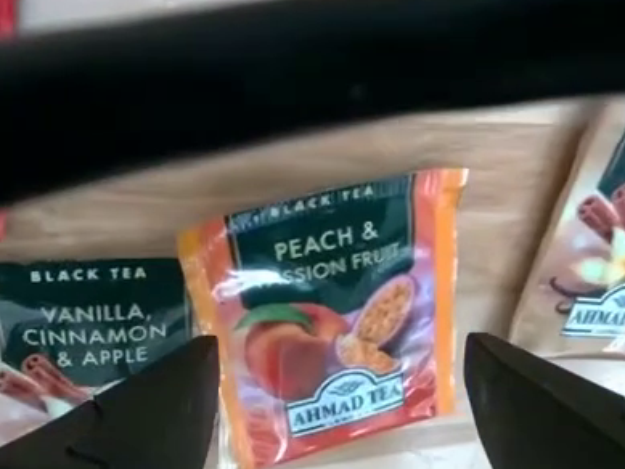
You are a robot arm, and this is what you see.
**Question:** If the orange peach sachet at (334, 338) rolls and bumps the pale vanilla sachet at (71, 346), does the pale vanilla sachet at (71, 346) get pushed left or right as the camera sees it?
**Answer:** left

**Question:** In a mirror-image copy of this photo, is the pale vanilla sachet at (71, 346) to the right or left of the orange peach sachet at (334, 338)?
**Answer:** right

